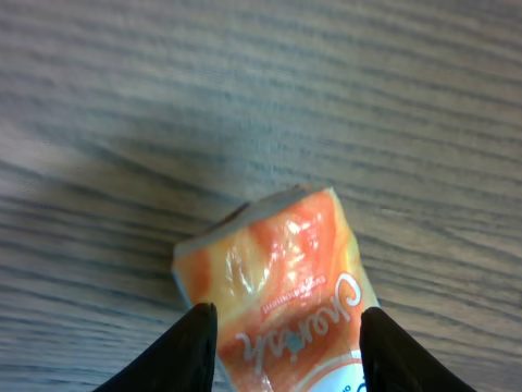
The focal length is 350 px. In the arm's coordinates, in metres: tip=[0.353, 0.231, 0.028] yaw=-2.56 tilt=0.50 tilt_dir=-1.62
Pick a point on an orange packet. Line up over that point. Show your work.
Orange packet: pixel (298, 328)
Where the gripper would land: (279, 310)
Gap right in the picture ≈ 0.005 m
Gap up in the picture ≈ -0.006 m
Picture right, in the arm's axes = (cos(yaw), sin(yaw)) = (cos(-2.56), sin(-2.56)) = (-0.836, -0.549)
Picture up, in the arm's axes = (-sin(yaw), cos(yaw)) = (0.549, -0.836)
Move = gap right × picture right + gap up × picture up = 0.005 × (-0.836, -0.549) + (-0.006) × (0.549, -0.836) = (-0.007, 0.002) m
Goal = tip + move = (0.353, 0.231) + (-0.007, 0.002) = (0.346, 0.233) m
Length of the move = √((-0.007)² + 0.002²) = 0.007 m
Lined up before moving (within 0.02 m)? 0.007 < 0.02, so yes
